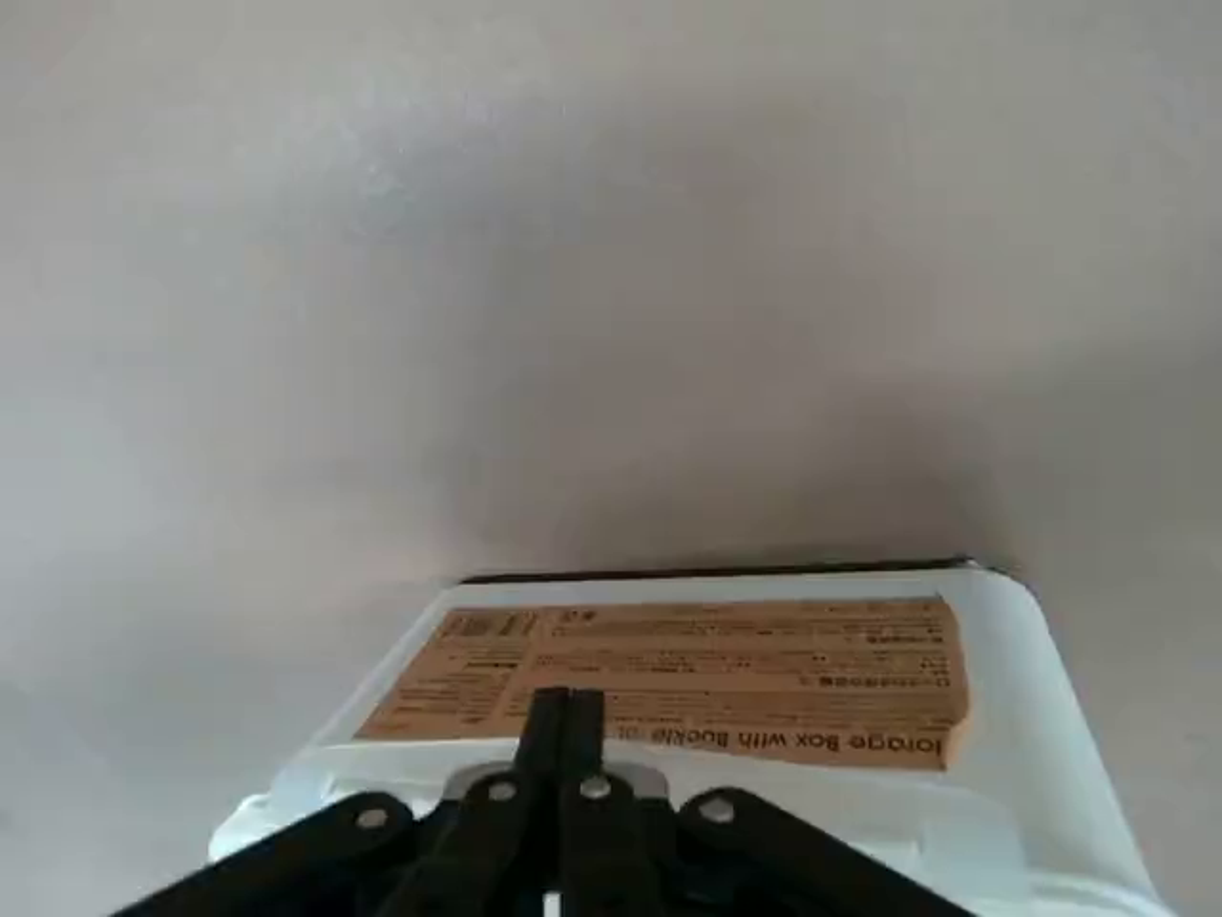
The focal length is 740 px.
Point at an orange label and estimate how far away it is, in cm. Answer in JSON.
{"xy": [808, 682], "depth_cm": 18.1}
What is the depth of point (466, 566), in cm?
27.1
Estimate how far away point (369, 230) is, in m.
0.22
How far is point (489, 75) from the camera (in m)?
0.19
